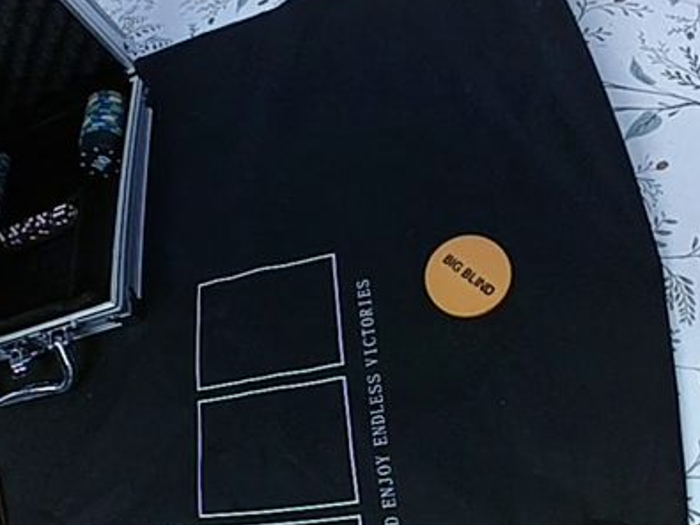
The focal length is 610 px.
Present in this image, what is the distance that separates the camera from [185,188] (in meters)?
0.427

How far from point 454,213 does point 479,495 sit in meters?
0.160

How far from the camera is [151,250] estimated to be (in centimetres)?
41.3

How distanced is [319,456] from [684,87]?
0.322 meters

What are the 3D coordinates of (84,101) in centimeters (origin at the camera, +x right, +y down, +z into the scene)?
(-22.4, -13.2, 46.2)

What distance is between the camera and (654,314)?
287mm

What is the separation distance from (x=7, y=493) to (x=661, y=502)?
41.9cm

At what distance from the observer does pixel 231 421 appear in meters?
0.339

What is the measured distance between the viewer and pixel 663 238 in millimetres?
305

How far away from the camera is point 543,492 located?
270 mm

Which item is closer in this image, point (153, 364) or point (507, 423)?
point (507, 423)

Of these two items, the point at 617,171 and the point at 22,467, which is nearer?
the point at 617,171

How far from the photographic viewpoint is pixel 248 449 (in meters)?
0.329

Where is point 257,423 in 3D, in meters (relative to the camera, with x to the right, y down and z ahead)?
(-0.053, 0.091, 0.334)

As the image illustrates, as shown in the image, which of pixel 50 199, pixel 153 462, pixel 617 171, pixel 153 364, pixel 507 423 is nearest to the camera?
pixel 507 423

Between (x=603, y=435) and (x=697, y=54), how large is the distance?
26.6 centimetres

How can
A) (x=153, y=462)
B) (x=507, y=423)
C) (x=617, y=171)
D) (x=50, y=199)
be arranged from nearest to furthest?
(x=507, y=423)
(x=617, y=171)
(x=153, y=462)
(x=50, y=199)

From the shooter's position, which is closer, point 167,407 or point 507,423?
point 507,423

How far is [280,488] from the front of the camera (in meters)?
0.313

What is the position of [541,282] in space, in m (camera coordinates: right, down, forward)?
(0.103, 0.011, 0.315)

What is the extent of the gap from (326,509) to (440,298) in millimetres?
130

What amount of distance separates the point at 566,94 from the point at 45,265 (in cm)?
39.7

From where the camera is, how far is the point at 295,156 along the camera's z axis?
0.406 m
